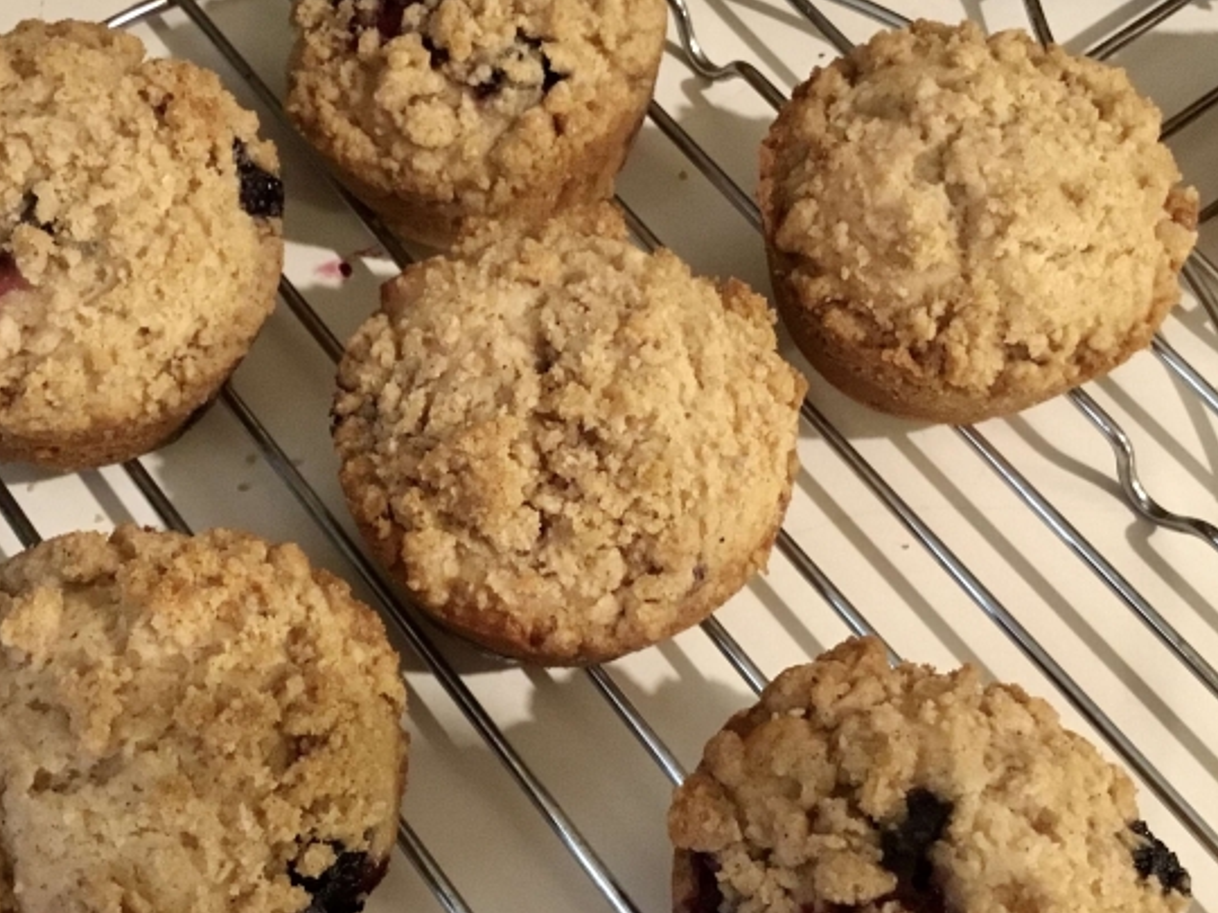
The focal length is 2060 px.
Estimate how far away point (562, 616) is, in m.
0.316
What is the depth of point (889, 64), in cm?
35.6
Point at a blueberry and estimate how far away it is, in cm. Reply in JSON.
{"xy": [916, 853], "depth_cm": 29.6}
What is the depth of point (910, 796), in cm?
29.8
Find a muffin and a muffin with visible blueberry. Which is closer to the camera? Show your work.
Muffin: at (567, 440), depth ~ 31.4 cm
Muffin with visible blueberry: at (474, 57), depth ~ 34.8 cm
Comparison: 31.4 < 34.8
Closer: muffin
